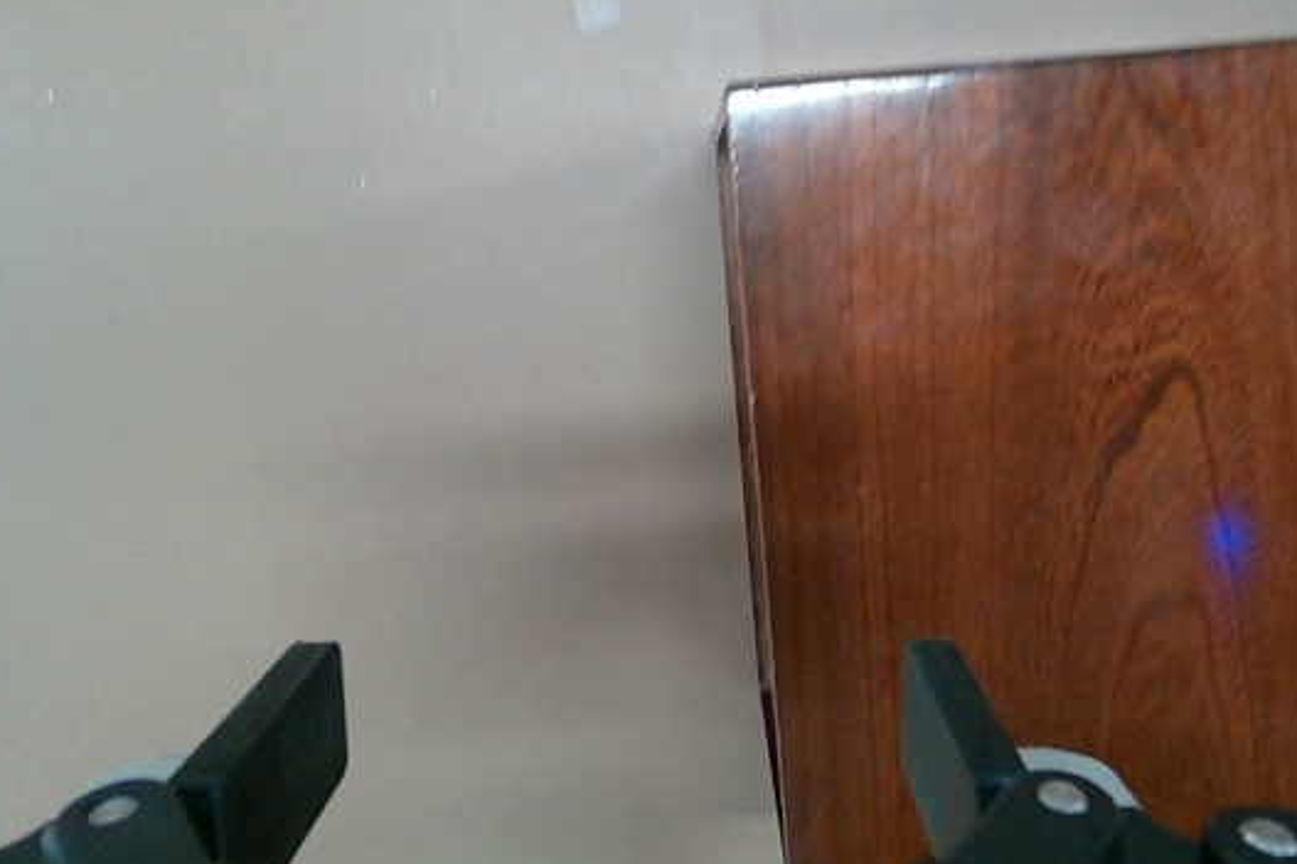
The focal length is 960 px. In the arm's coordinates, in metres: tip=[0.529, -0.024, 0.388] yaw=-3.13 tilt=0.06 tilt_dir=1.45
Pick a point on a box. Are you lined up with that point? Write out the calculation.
Box: pixel (1096, 451)
Where the gripper would land: (674, 325)
Offset right in the picture ~ 0.161 m
Offset up in the picture ~ -0.018 m
Picture right, in the arm's axes = (cos(yaw), sin(yaw)) = (cos(-3.13), sin(-3.13)) = (-1.000, -0.012)
Picture up, in the arm's axes = (-sin(yaw), cos(yaw)) = (0.012, -1.000)
Move = offset right * picture right + offset up * picture up = 0.161 * (-1.000, -0.012) + (-0.018) * (0.012, -1.000) = (-0.161, 0.016) m
New position = tip + move = (0.529, -0.024) + (-0.161, 0.016) = (0.368, -0.008) m
Length of the move = sqrt((-0.161)**2 + 0.016**2) = 0.162 m
Lined up (within 0.02 m)? 0.162 >= 0.02, so no
